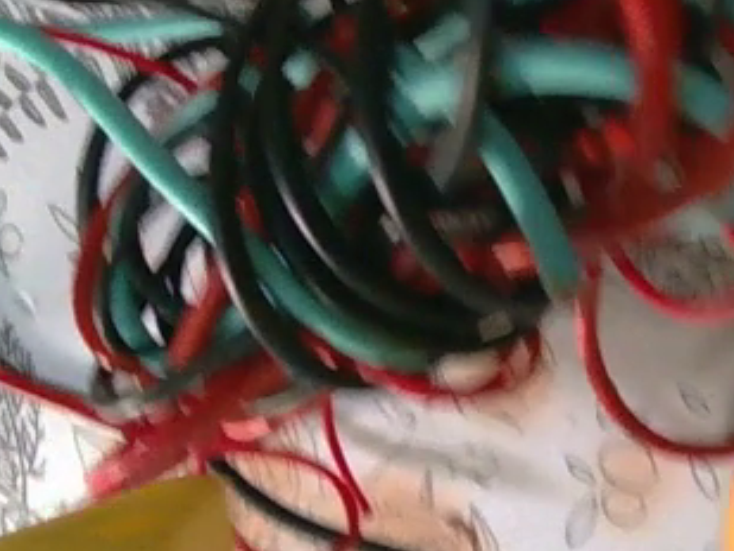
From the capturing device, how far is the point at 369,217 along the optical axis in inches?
4.07

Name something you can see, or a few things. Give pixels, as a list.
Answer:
- cables (535,72)

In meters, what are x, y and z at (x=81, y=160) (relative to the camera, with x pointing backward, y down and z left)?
(-0.171, -0.021, 0.051)

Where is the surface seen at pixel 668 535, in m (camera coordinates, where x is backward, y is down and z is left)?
(-0.146, 0.041, -0.047)

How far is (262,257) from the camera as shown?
105mm

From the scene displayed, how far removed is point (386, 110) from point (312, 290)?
2.4cm

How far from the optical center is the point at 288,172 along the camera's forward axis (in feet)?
0.33

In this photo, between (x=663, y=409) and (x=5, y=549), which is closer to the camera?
(x=5, y=549)

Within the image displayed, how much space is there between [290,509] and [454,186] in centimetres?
9.3

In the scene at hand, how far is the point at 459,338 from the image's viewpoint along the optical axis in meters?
0.11

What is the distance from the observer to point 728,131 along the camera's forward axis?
8.5 centimetres

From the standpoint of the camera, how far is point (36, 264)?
18.2 centimetres

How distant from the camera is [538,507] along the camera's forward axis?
0.502 ft

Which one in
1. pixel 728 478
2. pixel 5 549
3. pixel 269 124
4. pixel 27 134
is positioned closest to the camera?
pixel 5 549

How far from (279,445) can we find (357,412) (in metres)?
0.02

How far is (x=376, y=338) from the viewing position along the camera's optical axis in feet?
0.34

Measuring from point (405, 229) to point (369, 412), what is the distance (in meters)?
0.07

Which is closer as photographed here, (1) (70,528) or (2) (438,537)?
(1) (70,528)
